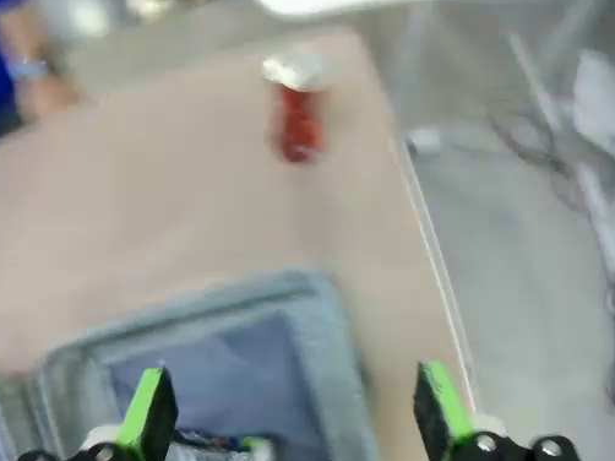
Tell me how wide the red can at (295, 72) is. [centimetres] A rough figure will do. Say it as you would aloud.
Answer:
four centimetres
